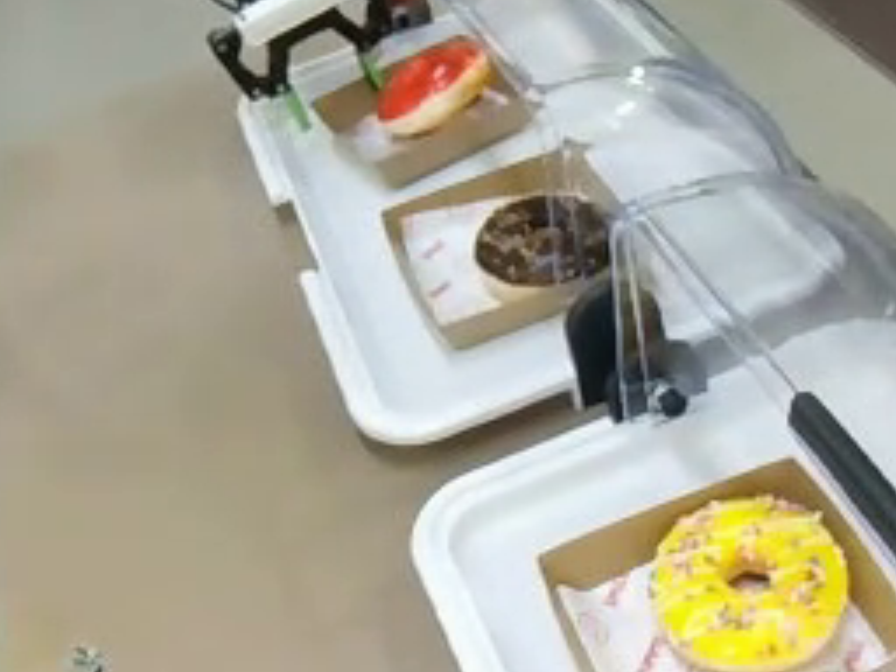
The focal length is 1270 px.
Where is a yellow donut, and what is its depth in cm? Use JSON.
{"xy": [768, 628], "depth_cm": 55.5}
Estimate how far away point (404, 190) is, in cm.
90.1
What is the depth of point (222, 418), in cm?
78.9
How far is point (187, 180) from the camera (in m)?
1.008
